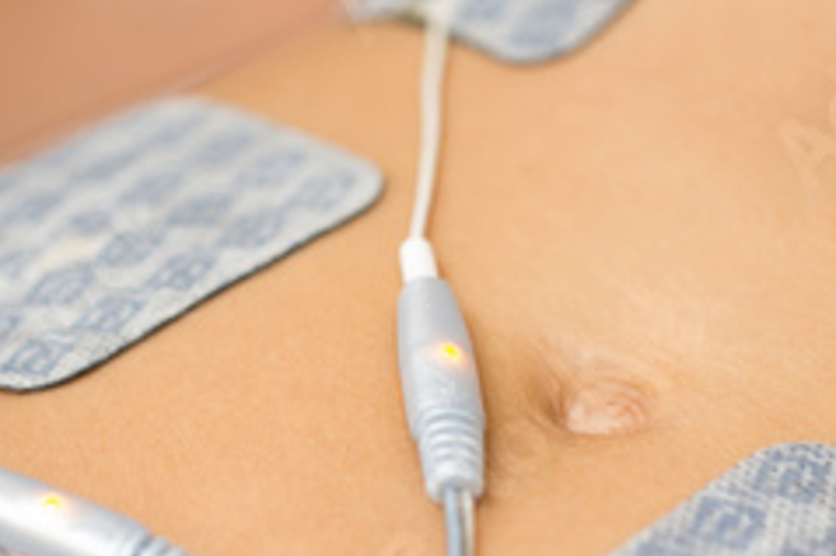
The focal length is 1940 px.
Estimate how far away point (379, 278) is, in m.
0.23
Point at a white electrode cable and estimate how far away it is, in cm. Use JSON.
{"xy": [431, 113], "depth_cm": 25.0}
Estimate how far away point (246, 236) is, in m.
0.23
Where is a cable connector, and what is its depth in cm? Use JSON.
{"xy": [68, 536], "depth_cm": 19.6}
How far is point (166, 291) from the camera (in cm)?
22.7
